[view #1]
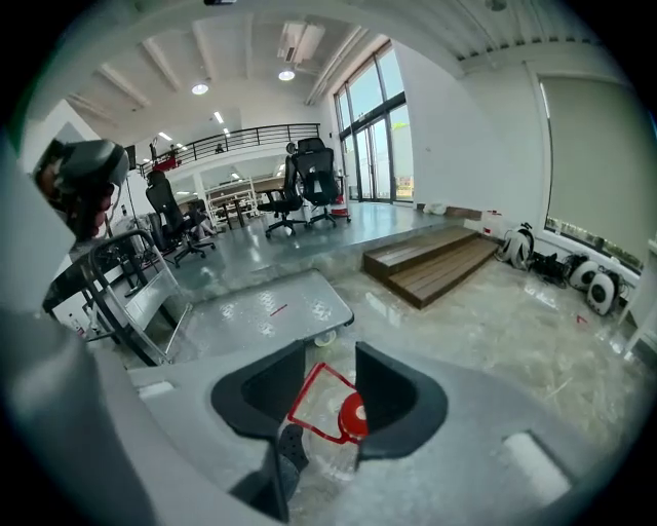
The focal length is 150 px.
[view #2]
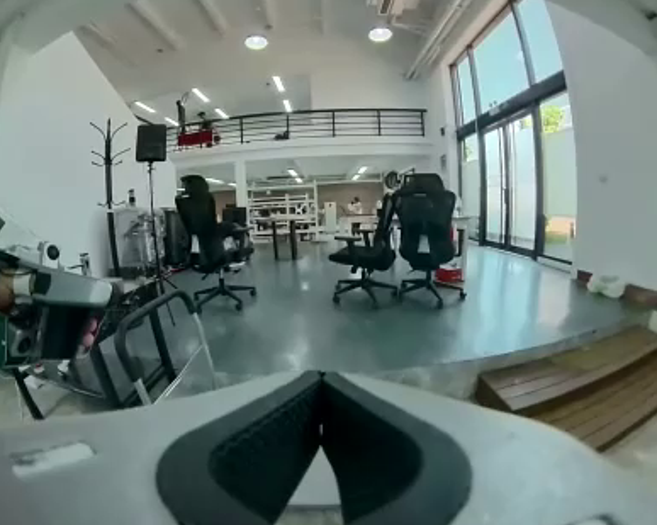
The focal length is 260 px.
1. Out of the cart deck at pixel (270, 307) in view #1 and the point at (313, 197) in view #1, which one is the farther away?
the point at (313, 197) in view #1
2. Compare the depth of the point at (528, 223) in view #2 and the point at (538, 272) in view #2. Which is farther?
the point at (528, 223) in view #2
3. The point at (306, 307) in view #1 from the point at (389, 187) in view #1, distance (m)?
about 4.16 metres
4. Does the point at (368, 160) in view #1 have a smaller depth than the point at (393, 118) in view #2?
yes
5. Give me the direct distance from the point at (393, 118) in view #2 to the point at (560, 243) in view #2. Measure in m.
about 5.08 metres
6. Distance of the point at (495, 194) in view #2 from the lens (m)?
about 4.35 metres
